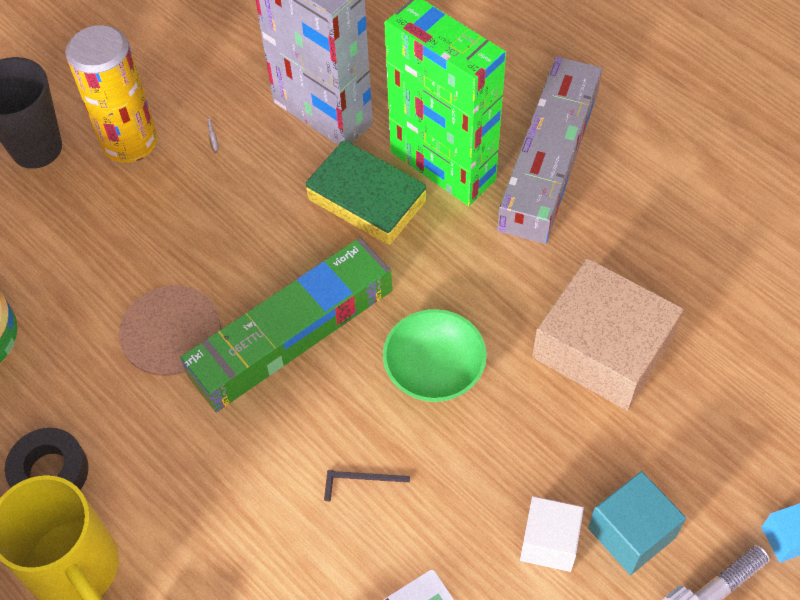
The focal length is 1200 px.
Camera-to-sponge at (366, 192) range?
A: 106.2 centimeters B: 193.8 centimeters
A: 106.2 centimeters

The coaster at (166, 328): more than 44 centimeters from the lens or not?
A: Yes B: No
A: Yes

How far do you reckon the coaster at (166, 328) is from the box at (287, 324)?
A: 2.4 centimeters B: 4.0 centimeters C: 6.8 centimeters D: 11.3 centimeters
D: 11.3 centimeters

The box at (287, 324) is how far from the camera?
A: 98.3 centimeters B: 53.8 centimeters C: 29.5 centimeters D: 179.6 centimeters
A: 98.3 centimeters

